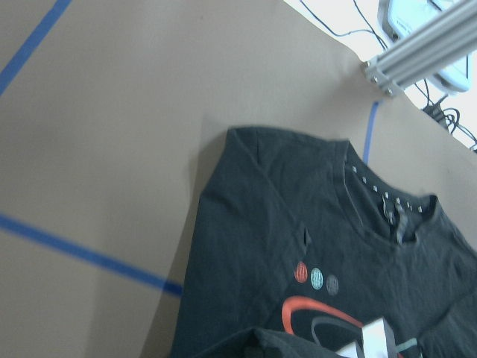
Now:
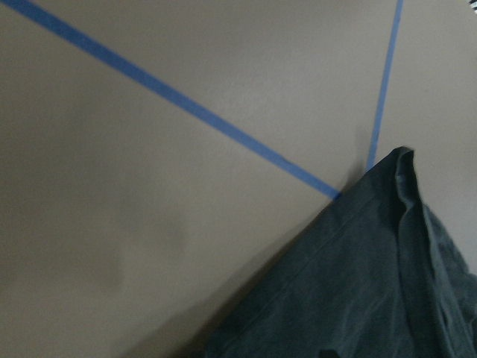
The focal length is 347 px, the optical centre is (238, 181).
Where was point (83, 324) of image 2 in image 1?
out of view
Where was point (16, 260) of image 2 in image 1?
out of view
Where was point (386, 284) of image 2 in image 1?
out of view
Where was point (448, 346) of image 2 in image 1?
out of view
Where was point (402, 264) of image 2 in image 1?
out of view
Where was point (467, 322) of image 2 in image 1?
out of view
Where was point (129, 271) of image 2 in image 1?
out of view
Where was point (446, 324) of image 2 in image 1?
out of view
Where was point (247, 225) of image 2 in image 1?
out of view
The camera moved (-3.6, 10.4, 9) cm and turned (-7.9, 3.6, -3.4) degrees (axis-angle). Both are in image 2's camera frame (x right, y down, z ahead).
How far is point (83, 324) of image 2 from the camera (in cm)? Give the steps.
Same point in image 1: out of view, so can't triangulate
Estimated depth ≈ 18.2 cm
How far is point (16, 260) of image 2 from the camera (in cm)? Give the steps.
Same point in image 1: out of view, so can't triangulate
Estimated depth ≈ 17.0 cm
